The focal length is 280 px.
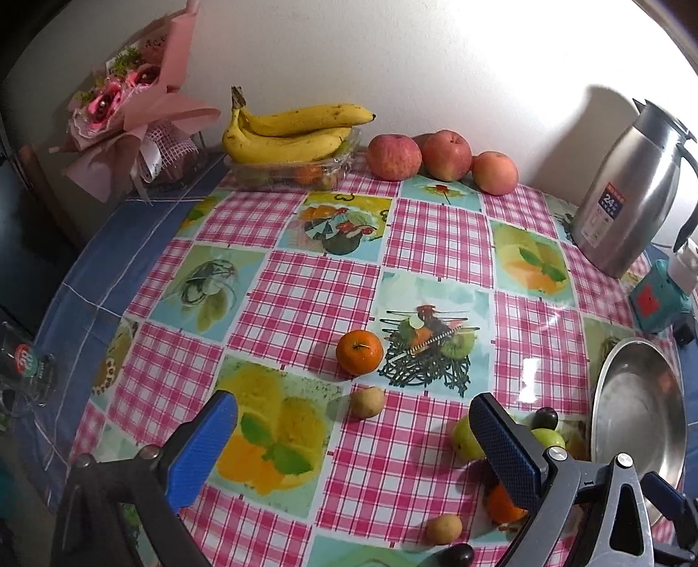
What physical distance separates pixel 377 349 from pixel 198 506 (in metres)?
0.21

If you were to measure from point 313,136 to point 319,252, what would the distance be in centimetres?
17.6

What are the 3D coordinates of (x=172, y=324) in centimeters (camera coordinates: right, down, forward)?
(-19.0, 3.9, 25.6)

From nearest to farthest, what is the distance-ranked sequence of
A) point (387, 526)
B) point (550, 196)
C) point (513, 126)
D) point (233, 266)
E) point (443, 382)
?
1. point (387, 526)
2. point (443, 382)
3. point (233, 266)
4. point (513, 126)
5. point (550, 196)

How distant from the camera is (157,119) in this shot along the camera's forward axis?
0.26m

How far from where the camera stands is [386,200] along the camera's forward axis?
35.6cm

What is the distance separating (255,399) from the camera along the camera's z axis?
21.1cm

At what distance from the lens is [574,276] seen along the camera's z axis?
276 millimetres

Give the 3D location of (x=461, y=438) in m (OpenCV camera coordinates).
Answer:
(0.079, 0.106, 0.161)

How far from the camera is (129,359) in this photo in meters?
0.23

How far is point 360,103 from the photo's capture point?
1.246 feet

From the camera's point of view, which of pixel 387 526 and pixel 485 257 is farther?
pixel 485 257

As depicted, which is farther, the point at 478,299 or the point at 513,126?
the point at 513,126

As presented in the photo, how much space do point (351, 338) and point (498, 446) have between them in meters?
0.15

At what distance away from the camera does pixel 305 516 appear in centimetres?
15.2

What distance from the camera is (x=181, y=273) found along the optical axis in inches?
11.78

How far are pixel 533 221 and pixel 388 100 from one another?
0.928 feet
